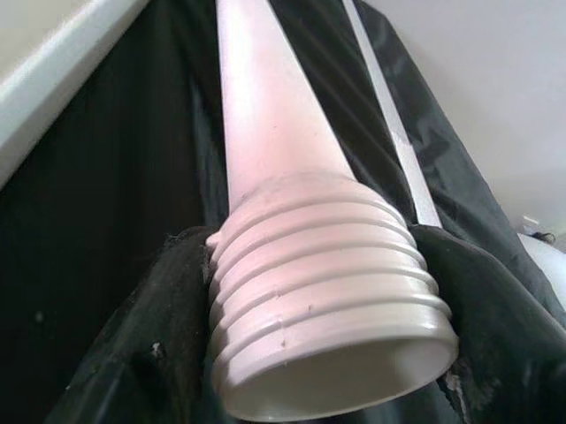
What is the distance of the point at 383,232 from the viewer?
2.78 inches

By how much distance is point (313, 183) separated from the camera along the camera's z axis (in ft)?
0.255

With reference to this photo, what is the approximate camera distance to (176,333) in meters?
0.065

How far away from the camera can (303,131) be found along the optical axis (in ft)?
0.359

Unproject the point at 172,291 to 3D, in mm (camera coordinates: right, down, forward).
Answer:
(-21, 16, 68)

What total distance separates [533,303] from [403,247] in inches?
0.89

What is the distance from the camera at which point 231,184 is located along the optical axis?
10.6 centimetres

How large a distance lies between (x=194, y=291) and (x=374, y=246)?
0.037 metres

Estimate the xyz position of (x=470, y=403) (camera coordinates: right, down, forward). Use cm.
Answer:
(3.5, 3.6, 6.7)

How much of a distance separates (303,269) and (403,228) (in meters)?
0.026

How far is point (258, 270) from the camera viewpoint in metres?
0.066

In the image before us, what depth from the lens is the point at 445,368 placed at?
71 millimetres

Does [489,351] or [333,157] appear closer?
[489,351]

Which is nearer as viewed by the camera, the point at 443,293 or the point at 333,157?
the point at 443,293

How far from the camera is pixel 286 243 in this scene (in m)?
0.068

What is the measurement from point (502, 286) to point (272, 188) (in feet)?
0.155

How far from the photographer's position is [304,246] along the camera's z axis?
0.218 feet

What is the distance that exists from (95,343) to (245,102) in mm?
85

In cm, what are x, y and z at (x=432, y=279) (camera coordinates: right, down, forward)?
(2.8, 1.3, 6.7)

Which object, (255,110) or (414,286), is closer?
(414,286)
